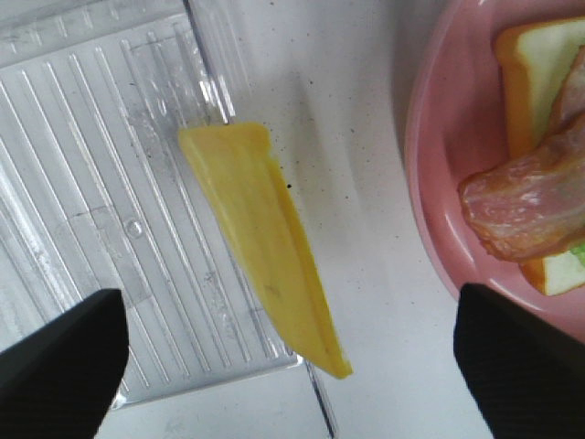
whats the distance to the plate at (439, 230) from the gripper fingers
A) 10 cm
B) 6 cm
A) 10 cm

